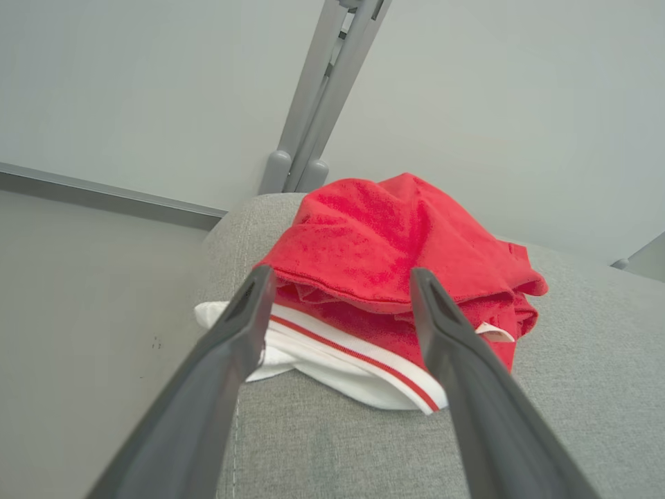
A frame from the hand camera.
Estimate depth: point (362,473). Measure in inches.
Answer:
7
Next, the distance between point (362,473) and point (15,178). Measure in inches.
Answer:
30
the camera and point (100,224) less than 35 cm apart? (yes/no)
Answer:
No.
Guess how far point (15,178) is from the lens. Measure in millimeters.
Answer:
592
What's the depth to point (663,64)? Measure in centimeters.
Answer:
54
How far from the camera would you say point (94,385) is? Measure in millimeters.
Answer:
440
